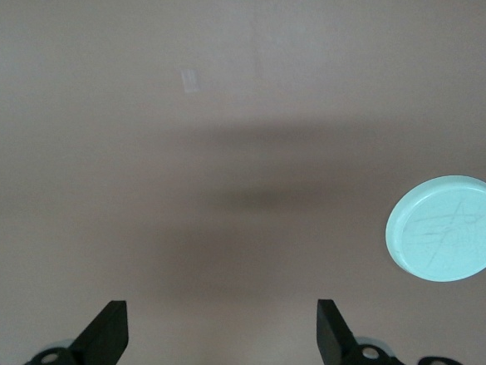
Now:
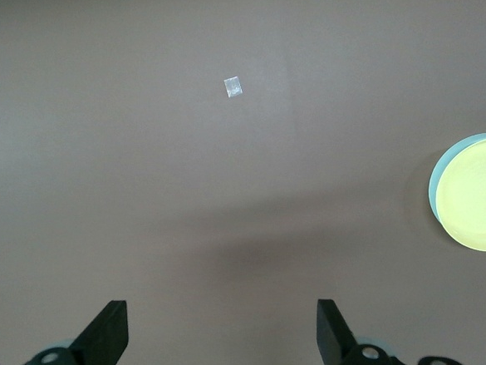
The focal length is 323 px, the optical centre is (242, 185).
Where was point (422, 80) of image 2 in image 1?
[400, 109]
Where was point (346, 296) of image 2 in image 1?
[282, 310]
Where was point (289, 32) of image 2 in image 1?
[259, 30]
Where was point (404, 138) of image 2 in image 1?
[368, 169]
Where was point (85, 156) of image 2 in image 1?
[20, 135]
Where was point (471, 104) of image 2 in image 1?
[447, 144]
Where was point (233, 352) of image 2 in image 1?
[168, 343]
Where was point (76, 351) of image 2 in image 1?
on the gripper
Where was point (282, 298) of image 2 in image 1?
[220, 303]
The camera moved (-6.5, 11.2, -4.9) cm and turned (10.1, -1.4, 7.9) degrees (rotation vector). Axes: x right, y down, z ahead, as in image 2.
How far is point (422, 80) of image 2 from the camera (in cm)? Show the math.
Same point in image 1: (400, 109)
Lens distortion: small
With the camera's turn undone = (400, 109) rotated by (-10.1, 1.4, -7.9) degrees = (397, 146)
Shift in y = 146 - 80 = 66 px
Pixels from centre = 146 - 185 = -39 px
Depth = (focal length * move down - pixels from centre * move ahead) / shift = (323 * 11.2 - (-39) * (-4.9)) / 66 = (3617.6 - 191.1) / 66 = 3426.5 / 66 = 51.9 cm
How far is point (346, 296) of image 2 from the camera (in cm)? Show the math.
Same point in image 1: (282, 310)
Lens distortion: small
With the camera's turn undone = (282, 310) rotated by (-10.1, 1.4, -7.9) degrees = (317, 373)
Shift in y = 373 - 296 = 77 px
Pixels from centre = 373 - 185 = 188 px
Depth = (focal length * move down - pixels from centre * move ahead) / shift = (323 * 11.2 - 188 * (-4.9)) / 77 = (3617.6 - (-921.2)) / 77 = 4538.8 / 77 = 58.9 cm
